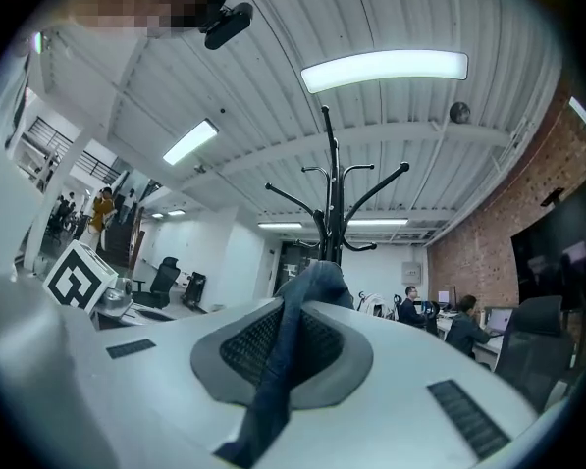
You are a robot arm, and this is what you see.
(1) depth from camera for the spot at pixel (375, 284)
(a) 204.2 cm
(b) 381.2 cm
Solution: b
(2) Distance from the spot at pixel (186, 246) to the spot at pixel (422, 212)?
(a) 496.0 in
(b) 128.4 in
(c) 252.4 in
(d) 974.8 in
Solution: c
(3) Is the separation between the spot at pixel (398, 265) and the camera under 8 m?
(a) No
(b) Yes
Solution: b
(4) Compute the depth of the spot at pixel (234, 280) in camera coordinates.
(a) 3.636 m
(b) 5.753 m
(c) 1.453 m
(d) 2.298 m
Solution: a
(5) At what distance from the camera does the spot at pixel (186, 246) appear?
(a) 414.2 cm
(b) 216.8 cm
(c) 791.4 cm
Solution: a
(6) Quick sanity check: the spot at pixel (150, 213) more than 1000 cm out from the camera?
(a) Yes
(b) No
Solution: b
